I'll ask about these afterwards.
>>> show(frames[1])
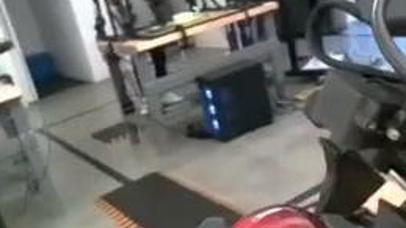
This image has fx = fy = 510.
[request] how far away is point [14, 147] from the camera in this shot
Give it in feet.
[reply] Point [14, 147] sits 9.9 ft from the camera.
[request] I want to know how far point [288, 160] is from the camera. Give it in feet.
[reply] From the viewpoint of this photo, point [288, 160] is 10.5 ft away.
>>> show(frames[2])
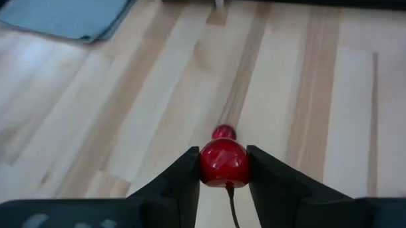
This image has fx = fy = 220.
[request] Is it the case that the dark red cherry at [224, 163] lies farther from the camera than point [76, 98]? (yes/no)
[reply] No
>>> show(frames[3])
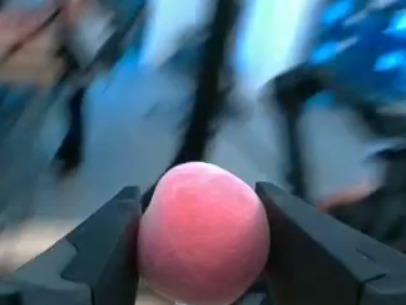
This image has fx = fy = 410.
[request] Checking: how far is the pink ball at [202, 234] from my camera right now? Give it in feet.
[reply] The distance between the camera and the pink ball at [202, 234] comes out to 0.3 ft.
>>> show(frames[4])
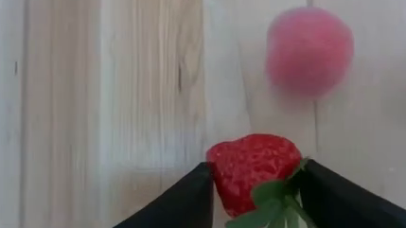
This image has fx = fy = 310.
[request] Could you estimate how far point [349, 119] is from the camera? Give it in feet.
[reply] Relative to the camera, point [349, 119] sits at a depth of 0.4 ft.
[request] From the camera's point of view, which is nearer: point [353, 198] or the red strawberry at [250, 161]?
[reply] Measured from the camera, the closer of point [353, 198] and the red strawberry at [250, 161] is point [353, 198].
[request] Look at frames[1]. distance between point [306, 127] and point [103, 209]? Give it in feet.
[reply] The distance from point [306, 127] to point [103, 209] is 5.2 ft.
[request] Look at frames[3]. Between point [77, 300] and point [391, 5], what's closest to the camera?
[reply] Of point [77, 300] and point [391, 5], the shallower in depth is point [77, 300].
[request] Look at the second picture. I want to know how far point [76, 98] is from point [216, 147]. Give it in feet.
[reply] Point [76, 98] and point [216, 147] are 0.9 ft apart.
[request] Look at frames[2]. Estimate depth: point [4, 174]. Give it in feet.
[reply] The z-distance from the camera to point [4, 174] is 0.8 ft.
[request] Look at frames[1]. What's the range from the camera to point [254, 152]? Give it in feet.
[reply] Point [254, 152] has a depth from the camera of 11.3 ft.
